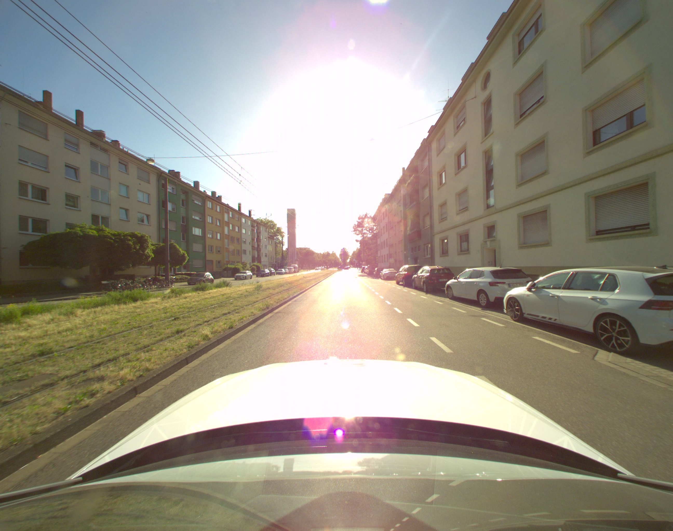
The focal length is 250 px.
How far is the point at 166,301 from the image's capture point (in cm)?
1242

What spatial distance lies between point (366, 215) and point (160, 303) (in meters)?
64.8

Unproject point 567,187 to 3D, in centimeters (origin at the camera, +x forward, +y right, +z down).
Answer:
(999, 897, -300)

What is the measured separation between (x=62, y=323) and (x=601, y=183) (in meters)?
18.0

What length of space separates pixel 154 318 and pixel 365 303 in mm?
7780

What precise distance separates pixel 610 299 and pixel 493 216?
39.2 feet

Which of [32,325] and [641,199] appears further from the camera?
[641,199]

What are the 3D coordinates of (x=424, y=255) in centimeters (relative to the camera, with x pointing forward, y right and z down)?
(2815, 932, -96)

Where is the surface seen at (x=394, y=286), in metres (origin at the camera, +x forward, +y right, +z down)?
(20.96, 4.45, 1.88)

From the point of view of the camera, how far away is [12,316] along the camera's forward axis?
6.90 metres

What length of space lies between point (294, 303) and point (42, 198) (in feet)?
93.7

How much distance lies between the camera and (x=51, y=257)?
19.0 metres

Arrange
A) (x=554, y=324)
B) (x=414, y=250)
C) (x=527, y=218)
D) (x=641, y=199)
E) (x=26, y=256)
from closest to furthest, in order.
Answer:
(x=554, y=324) < (x=641, y=199) < (x=527, y=218) < (x=26, y=256) < (x=414, y=250)

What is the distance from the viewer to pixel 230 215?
59025 mm

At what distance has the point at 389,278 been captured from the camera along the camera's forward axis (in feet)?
101

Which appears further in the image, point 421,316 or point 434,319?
point 421,316

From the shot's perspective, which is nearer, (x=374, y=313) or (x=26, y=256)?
(x=374, y=313)

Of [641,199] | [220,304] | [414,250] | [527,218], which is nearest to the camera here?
[641,199]

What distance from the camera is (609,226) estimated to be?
28.5ft

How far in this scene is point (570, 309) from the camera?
516cm

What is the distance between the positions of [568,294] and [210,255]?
52952 mm

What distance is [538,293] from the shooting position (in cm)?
612

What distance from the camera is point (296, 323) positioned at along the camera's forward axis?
733cm
